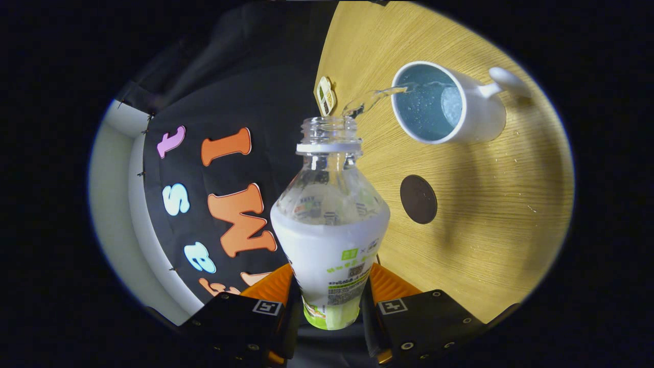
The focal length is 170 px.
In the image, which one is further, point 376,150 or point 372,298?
point 376,150

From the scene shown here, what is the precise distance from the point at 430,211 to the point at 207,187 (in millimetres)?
883

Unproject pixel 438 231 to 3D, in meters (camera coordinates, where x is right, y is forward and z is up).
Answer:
(0.184, 0.239, -0.080)

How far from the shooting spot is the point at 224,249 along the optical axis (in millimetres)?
659

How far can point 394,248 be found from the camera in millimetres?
400

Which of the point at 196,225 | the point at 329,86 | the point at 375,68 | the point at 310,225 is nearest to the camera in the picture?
the point at 310,225

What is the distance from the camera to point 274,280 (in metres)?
0.10

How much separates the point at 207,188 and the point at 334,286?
2.767 ft

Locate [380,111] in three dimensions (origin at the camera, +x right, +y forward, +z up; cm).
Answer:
(9.7, 29.1, 18.1)

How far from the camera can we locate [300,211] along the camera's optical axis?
72 millimetres

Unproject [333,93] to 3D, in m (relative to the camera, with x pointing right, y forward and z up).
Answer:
(0.004, 0.444, 0.352)

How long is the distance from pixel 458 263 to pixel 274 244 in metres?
0.71

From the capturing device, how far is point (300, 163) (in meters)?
0.74

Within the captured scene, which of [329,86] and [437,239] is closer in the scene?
[437,239]

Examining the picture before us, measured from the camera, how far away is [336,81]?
40.1 cm

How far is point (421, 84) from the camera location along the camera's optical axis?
11.0cm

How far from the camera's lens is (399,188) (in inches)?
12.78

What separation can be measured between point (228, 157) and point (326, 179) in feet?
2.62

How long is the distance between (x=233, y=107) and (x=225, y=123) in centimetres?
11.5

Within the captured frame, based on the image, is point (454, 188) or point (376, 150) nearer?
point (454, 188)

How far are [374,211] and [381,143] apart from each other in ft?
0.98

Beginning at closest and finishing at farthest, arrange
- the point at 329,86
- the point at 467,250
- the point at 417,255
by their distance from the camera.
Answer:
the point at 467,250, the point at 417,255, the point at 329,86

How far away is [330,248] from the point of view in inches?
2.62
